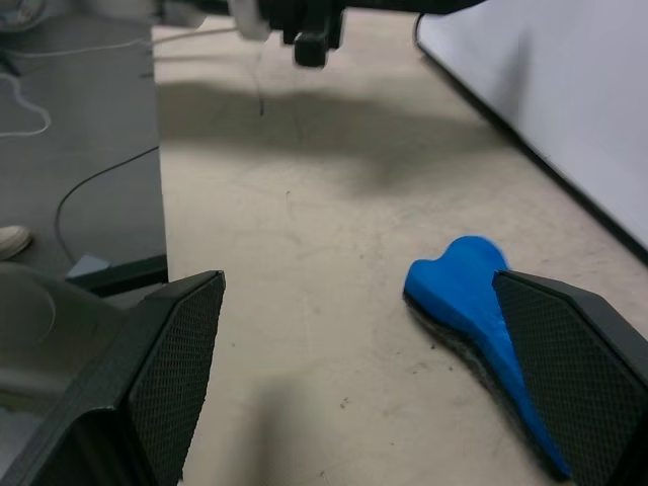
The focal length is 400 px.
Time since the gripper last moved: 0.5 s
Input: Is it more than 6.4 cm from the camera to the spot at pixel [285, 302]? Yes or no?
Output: yes
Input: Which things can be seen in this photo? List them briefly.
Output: Eraser, table, gripper fingers, cables, white board
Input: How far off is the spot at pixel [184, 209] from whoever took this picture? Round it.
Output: 17 cm
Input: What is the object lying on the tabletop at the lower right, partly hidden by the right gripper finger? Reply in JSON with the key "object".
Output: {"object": "eraser"}
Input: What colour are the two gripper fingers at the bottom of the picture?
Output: Black
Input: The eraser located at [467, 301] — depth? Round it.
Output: 13 cm
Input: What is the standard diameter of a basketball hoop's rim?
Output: A standard basketball rim is 18 inches, or about 46 cm, in diameter.
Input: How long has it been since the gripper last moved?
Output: It has been 0.5 s since the gripper last moved.
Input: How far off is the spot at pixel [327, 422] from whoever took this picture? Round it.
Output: 12 cm
